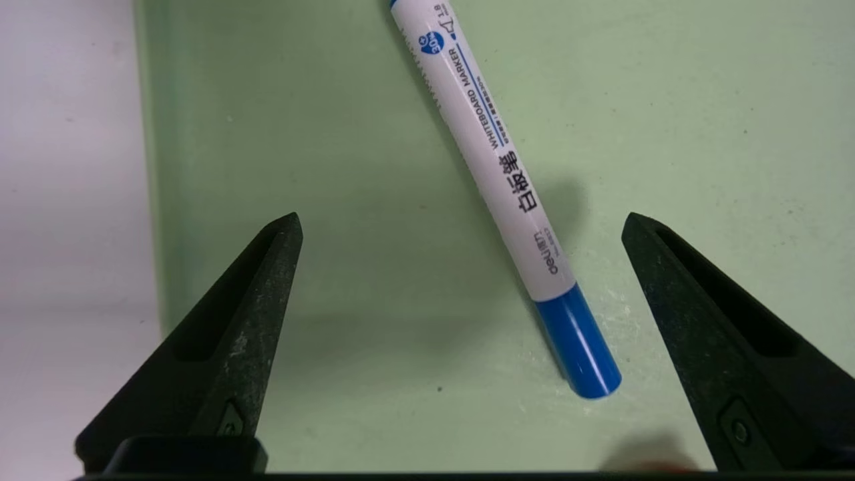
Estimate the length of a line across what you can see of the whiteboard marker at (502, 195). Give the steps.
Real span ≈ 1.5 cm
Endpoints: (486, 203), (530, 182)
Apparent span = √((530 − 486)² + (203 − 182)²) = 49 px
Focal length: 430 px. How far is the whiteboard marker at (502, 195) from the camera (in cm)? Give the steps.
Depth = focal length × real span ÷ apparent span = 430 × 1.5 ÷ 49 = 13.2 cm
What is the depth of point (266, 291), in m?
0.092
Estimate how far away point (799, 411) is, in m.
0.063
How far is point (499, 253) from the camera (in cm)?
15.0
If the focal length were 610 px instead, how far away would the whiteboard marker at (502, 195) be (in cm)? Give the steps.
Depth = focal length × real span ÷ apparent span = 610 × 1.5 ÷ 49 = 18.7 cm
